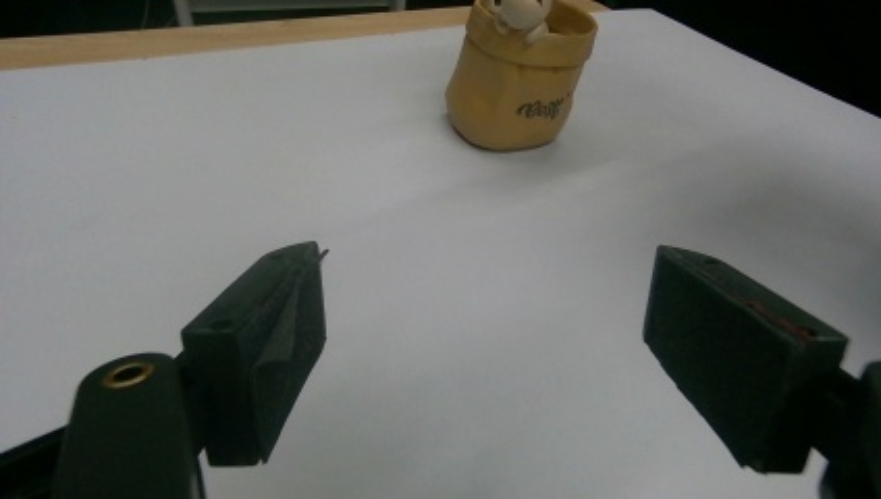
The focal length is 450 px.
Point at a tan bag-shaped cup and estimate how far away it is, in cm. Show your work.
Location: (516, 77)
Endpoints: (459, 55), (575, 90)
Size in pixels = √((575 - 459)² + (90 - 55)²) = 121 px
Physical size ≈ 7.6 cm
Depth = focal length × physical size / size in pixels = 450 × 7.6 / 121 = 28.3 cm
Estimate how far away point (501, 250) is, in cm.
23.7
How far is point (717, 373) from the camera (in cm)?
7.3
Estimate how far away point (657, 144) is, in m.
0.341
